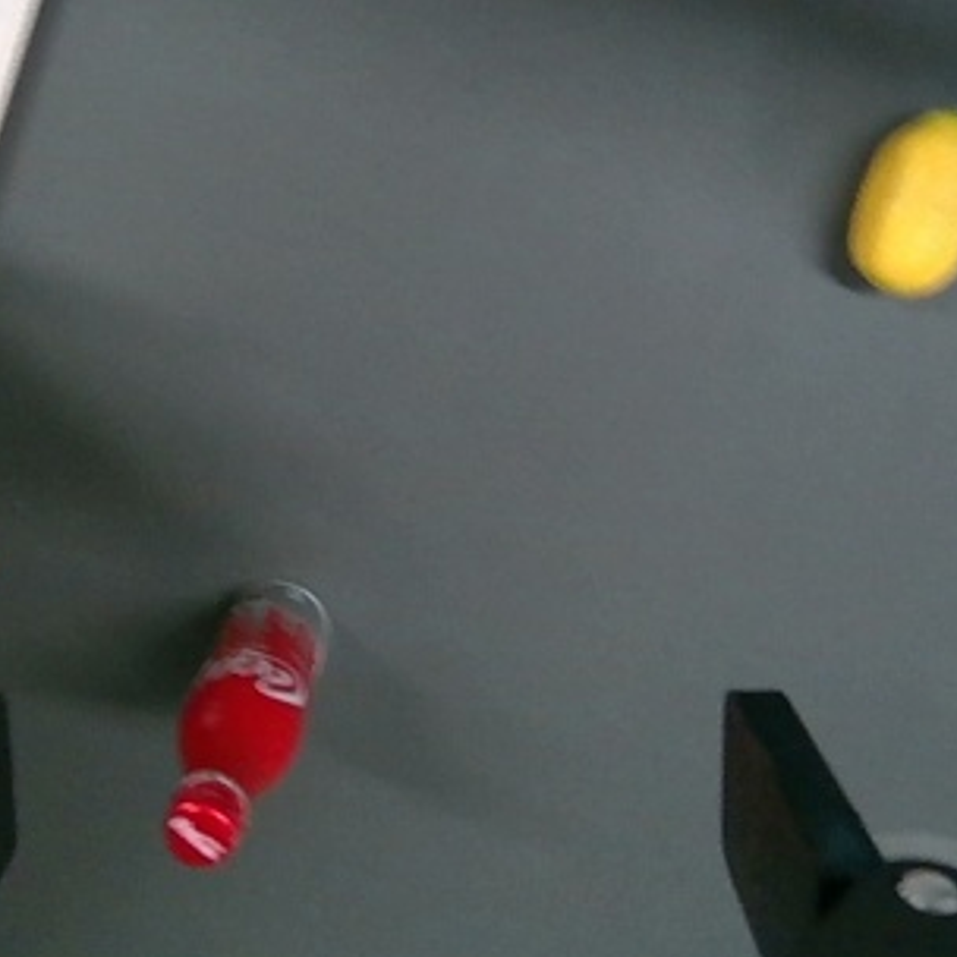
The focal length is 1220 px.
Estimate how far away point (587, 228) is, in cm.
60.0
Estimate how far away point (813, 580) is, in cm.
62.6
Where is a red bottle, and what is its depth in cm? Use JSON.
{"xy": [240, 719], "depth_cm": 50.2}
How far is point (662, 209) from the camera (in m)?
0.598
